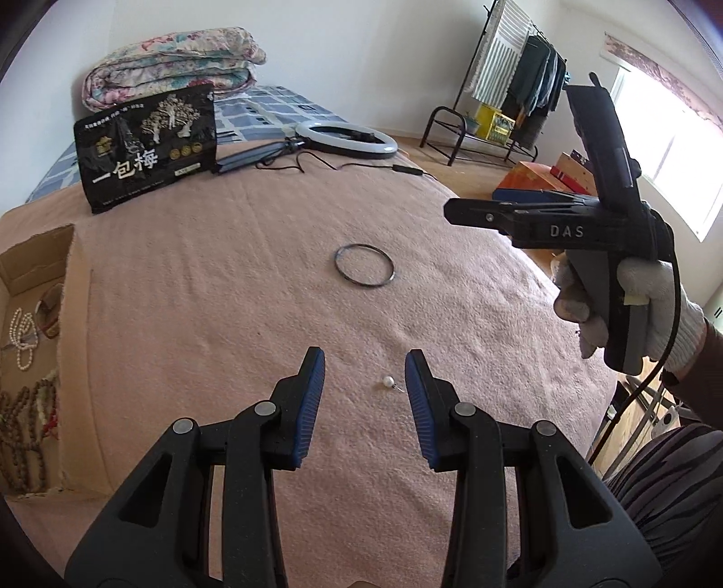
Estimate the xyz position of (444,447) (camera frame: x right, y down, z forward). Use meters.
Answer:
(0.023, 0.046, 0.067)

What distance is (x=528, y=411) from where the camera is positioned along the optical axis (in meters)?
0.23

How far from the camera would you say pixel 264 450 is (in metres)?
0.06

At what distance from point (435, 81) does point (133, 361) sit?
2395 millimetres

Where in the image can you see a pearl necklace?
[21,333]

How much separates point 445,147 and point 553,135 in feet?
4.55

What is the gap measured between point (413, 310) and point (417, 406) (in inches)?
7.75

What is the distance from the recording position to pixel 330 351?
0.23 m

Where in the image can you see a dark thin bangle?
[364, 265]

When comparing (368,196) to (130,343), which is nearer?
(130,343)

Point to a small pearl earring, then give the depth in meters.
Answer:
(387, 382), 0.220 meters

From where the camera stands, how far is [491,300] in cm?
33.4

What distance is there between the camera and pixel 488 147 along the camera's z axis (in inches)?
95.66

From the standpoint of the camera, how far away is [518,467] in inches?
2.48

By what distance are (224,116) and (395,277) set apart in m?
0.78

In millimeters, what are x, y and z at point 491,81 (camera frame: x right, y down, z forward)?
(947, -1492, 1479)

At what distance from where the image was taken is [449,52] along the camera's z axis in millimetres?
1522

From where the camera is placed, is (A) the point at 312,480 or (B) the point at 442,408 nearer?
(B) the point at 442,408

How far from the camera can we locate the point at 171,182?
34.4cm

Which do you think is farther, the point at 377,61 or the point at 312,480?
the point at 377,61
